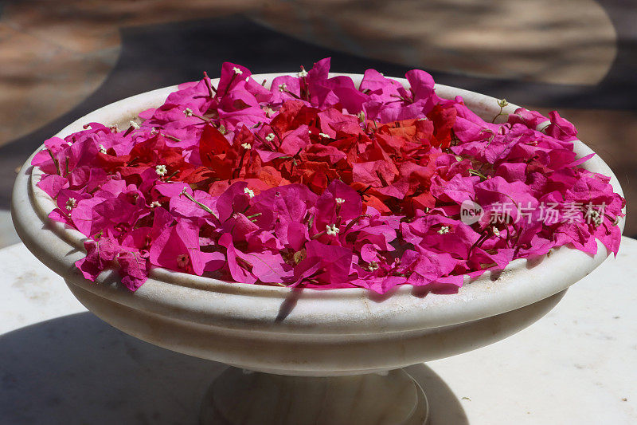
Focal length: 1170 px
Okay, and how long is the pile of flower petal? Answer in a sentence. Measured along its longest side, the pile of flower petal is about 0.444 m.
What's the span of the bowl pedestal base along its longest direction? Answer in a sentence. The object referred to as the bowl pedestal base is roughly 0.193 m long.
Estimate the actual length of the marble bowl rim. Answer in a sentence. Measured end to end, the marble bowl rim is approximately 0.422 m.
